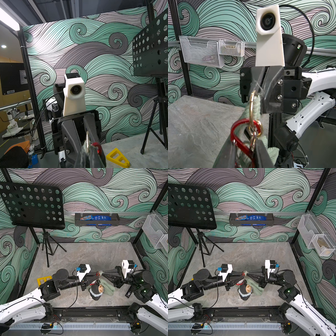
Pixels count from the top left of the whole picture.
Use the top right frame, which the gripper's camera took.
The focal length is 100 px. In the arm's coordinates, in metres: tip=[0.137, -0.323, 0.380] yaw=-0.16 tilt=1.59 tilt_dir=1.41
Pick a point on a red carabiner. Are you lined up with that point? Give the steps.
Red carabiner: at (239, 136)
Going straight down, the gripper lands at: (244, 145)
Offset right in the image ≈ -0.005 m
Offset up in the image ≈ -0.002 m
Image right, in the arm's axes = (cos(yaw), sin(yaw)) = (cos(-0.16), sin(-0.16)) = (0.987, -0.159)
Image up, in the arm's axes = (-sin(yaw), cos(yaw)) = (0.159, 0.987)
Move = offset right * image right + offset up * image up = -0.005 * (0.987, -0.159) + (-0.002) * (0.159, 0.987) = (-0.005, -0.001) m
New position = tip + move = (0.137, -0.323) + (-0.005, -0.001) = (0.132, -0.324) m
Length of the move = sqrt((-0.005)^2 + (-0.001)^2) = 0.005 m
Lined up (within 0.02 m)? 0.005 < 0.02, so yes
